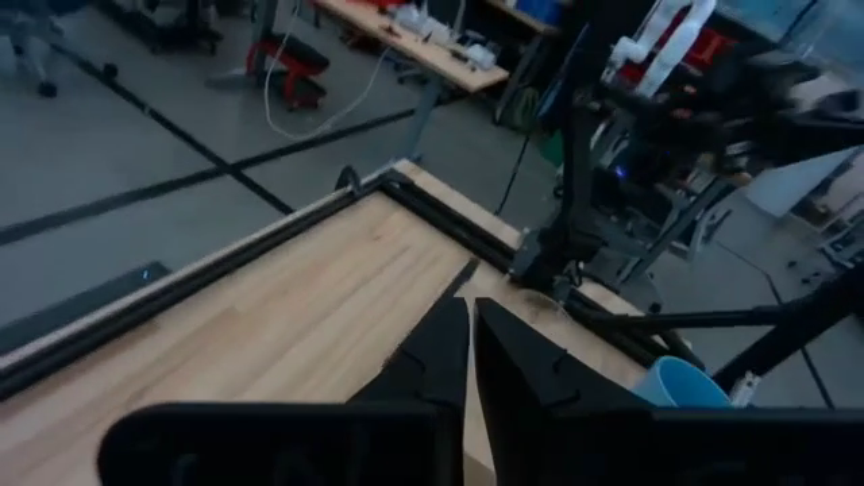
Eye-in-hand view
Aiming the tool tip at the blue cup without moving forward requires 170 millimeters to the right and 164 millimeters down.
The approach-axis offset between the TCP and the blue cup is 191 millimeters.
